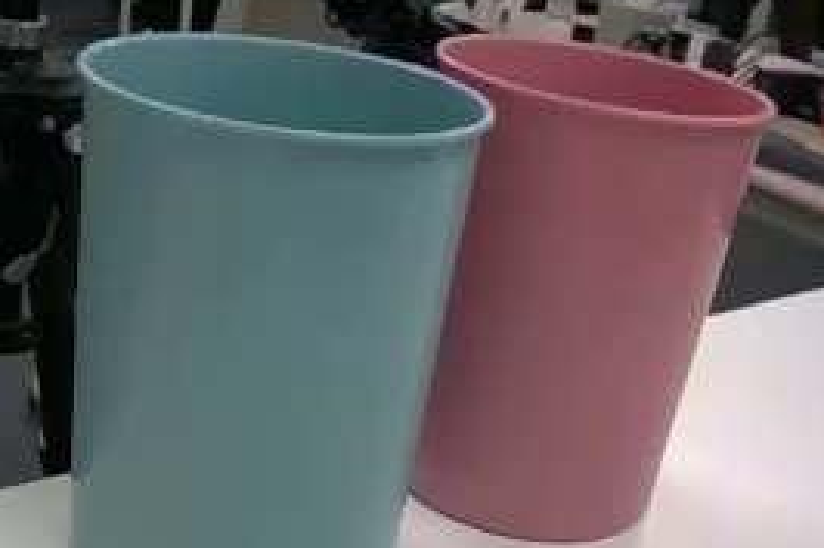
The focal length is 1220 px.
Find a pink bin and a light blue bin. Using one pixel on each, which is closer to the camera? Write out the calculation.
Pink bin: pixel (583, 277), depth ~ 55.0 cm
Light blue bin: pixel (255, 326), depth ~ 43.7 cm
Compare the depths: 43.7 < 55.0
Answer: light blue bin
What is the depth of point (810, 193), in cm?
175.5
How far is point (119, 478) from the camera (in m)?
0.489
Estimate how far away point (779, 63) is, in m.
2.364
